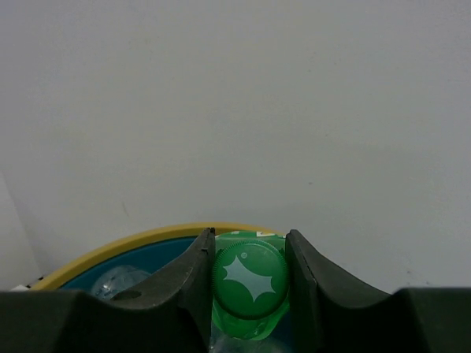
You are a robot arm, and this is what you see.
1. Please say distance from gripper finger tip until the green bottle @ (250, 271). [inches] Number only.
1.1
